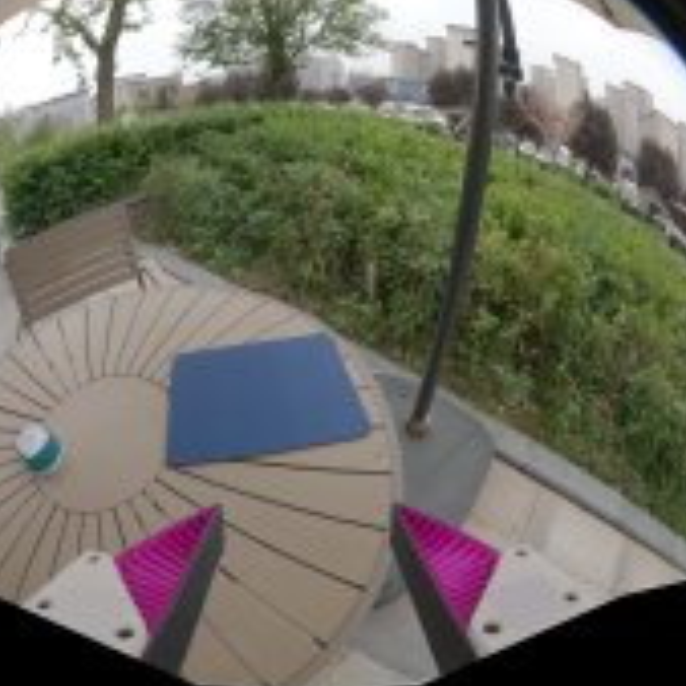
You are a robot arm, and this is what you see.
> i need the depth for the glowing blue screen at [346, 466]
Can't see any glowing blue screen
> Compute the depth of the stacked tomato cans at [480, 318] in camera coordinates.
Not found
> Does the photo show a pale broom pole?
No
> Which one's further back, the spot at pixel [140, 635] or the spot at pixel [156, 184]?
The spot at pixel [156, 184]
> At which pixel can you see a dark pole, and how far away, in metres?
[472, 168], 0.624 metres
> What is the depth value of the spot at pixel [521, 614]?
0.061 metres
